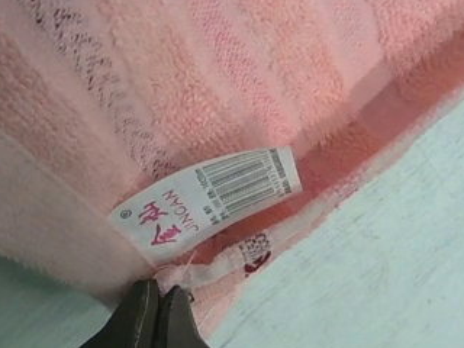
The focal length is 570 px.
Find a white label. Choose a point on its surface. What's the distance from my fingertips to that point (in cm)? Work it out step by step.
Where the fingertips would meet: pixel (159, 300), depth ≈ 14.9 cm
White label: pixel (209, 193), depth ≈ 14.0 cm
Forward = object depth - fingertip depth = 14.0 - 14.9 = -0.9 cm
Right of the fingertips ≈ 1.3 cm
Down from the fingertips ≈ -2.7 cm
Straight-line distance = √(forward² + right² + down²) = √((-0.9)² + 1.3² + (-2.7)²) = 3.1 cm
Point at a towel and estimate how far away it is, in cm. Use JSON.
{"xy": [152, 26], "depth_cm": 11.9}
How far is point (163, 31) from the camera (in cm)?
12.0
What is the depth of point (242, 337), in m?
0.195
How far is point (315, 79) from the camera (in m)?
0.146
